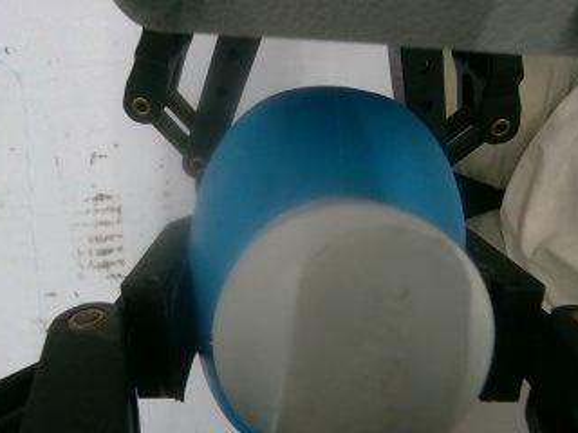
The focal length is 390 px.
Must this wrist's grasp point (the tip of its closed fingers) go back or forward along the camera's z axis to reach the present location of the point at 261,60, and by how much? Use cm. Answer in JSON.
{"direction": "forward", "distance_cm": 19.1}

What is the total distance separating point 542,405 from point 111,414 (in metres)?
0.070

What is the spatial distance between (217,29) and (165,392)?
65 millimetres

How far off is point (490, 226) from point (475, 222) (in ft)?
0.065

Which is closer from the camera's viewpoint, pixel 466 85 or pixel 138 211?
pixel 466 85

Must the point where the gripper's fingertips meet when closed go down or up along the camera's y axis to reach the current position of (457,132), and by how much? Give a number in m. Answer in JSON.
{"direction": "up", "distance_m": 0.028}

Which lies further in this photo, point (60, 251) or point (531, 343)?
point (60, 251)

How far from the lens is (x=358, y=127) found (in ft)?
0.249

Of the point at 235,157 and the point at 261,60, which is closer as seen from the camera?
the point at 235,157

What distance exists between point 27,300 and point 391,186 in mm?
356

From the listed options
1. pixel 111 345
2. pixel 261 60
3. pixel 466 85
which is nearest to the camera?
pixel 111 345

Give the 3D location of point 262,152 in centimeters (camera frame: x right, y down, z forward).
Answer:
(-0.5, -1.2, 7.5)

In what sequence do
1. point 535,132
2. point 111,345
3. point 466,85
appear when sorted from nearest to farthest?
point 111,345 → point 466,85 → point 535,132

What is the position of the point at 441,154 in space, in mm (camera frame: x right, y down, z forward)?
(31, -13, 80)

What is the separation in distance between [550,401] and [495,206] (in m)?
0.495

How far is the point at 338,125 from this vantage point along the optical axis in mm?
76

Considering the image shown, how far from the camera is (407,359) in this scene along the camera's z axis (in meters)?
0.058

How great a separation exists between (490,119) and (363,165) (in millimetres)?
33

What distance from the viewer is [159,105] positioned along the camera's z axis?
89mm

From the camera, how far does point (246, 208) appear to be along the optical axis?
73 mm

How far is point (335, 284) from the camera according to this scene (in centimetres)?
5.7

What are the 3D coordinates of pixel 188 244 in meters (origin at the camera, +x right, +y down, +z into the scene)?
(-0.022, 0.006, 0.087)

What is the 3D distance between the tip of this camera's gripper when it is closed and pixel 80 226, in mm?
270

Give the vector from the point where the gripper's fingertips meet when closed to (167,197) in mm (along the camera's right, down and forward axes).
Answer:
(-104, -23, 200)

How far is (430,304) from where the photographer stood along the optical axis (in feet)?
0.191

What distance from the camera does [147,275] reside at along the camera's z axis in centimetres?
7.4

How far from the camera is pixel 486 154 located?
444 mm
